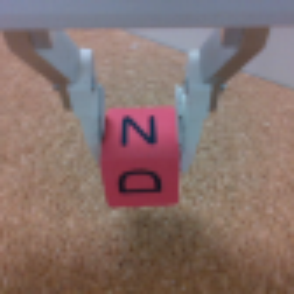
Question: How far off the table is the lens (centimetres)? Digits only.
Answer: 18.9

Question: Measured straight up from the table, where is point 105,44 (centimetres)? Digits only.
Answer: 0.0

